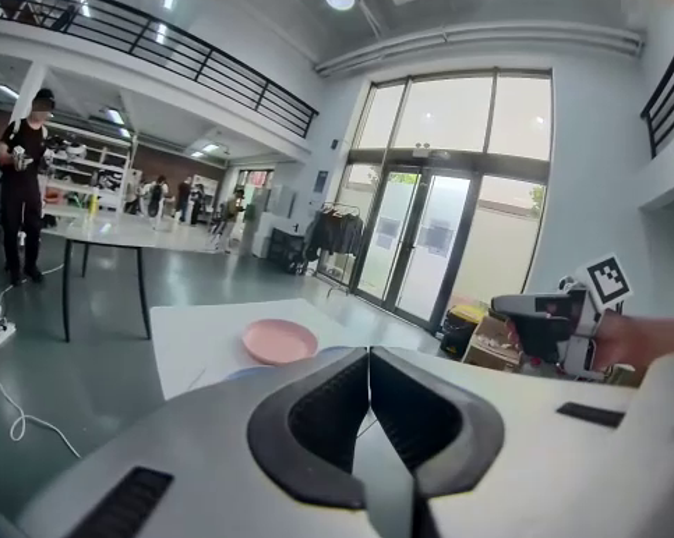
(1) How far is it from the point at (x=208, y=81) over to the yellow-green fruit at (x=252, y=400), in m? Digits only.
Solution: not in view
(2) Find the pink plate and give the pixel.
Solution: (x=279, y=340)
